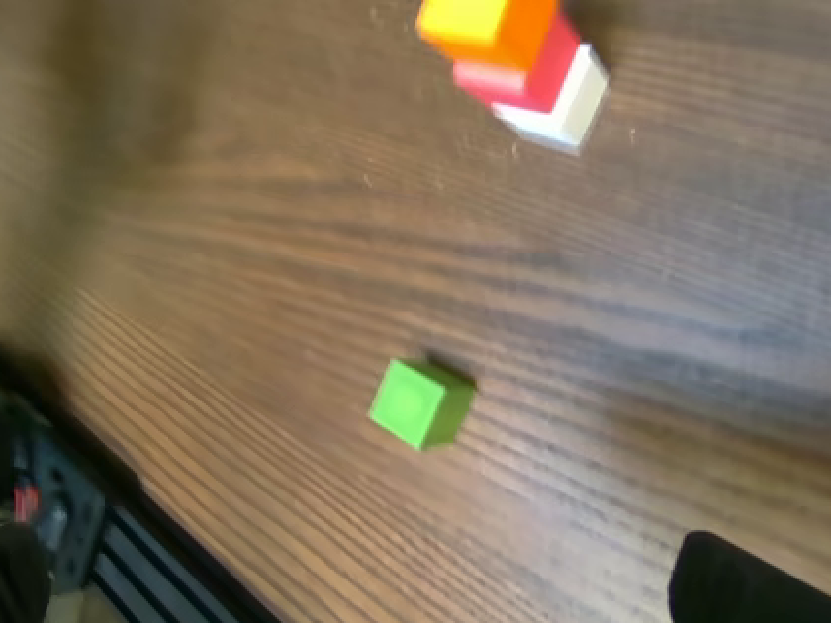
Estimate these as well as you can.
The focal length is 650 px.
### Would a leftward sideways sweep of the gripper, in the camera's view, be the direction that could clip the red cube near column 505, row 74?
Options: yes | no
no

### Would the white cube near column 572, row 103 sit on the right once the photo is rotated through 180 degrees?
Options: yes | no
no

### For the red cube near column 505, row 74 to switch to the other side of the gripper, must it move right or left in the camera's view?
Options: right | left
left

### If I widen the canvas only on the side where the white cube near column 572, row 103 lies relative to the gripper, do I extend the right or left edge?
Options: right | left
right

